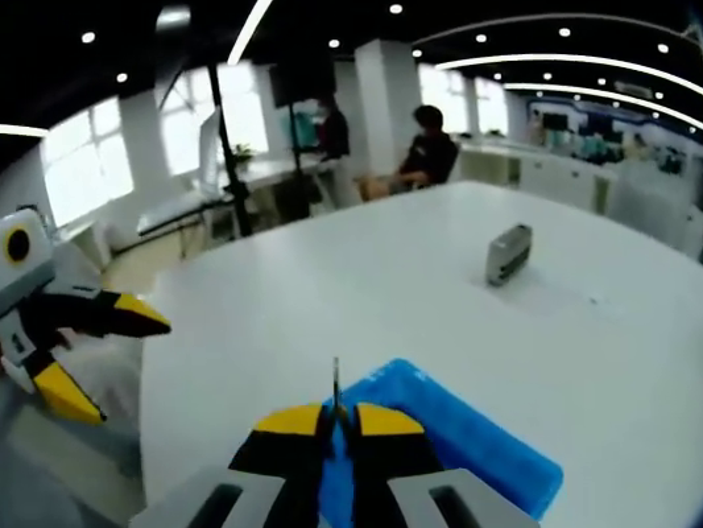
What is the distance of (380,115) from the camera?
3473 millimetres

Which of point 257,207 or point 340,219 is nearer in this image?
point 340,219

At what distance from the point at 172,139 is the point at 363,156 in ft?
9.988

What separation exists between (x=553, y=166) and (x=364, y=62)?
9.427 feet

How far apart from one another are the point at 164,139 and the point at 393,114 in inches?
128.17

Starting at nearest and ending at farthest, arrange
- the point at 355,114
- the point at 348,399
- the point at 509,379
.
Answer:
the point at 348,399 → the point at 509,379 → the point at 355,114

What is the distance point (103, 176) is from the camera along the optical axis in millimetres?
2711

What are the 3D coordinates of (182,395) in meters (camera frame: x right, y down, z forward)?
(-0.188, 0.148, 0.247)

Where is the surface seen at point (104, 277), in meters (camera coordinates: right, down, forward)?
(-3.133, 0.171, 2.533)

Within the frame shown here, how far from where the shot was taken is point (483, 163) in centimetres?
300.1

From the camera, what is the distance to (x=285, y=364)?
292 millimetres

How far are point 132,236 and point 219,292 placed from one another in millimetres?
4194

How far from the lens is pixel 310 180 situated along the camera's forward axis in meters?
2.313

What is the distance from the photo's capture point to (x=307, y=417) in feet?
0.294

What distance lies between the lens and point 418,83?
3.370 metres

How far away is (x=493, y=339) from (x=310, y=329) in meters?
0.226

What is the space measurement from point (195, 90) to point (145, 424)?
4345mm

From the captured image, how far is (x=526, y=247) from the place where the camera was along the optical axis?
1.295ft

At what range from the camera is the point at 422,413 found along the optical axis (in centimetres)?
20.2

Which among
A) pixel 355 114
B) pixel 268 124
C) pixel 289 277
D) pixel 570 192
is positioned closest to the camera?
pixel 289 277

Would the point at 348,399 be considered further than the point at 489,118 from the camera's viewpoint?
No

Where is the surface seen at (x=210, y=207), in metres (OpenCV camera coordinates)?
(-0.374, -0.151, 0.667)

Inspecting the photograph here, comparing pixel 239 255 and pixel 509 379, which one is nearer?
pixel 509 379
